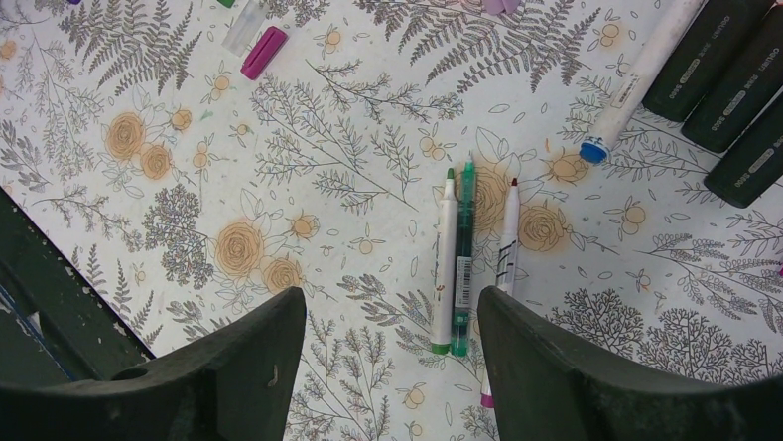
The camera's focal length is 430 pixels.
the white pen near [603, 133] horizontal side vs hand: right
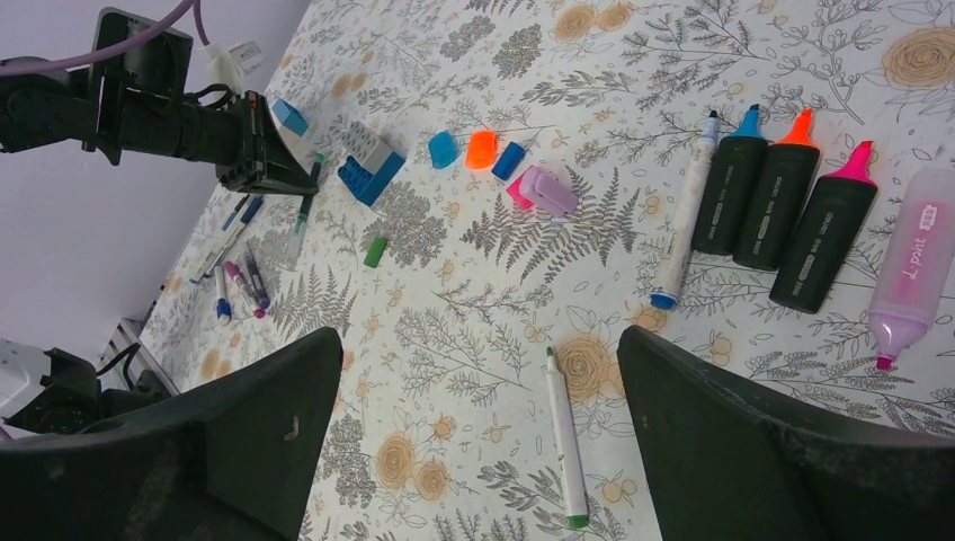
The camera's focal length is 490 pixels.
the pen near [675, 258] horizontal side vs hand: right
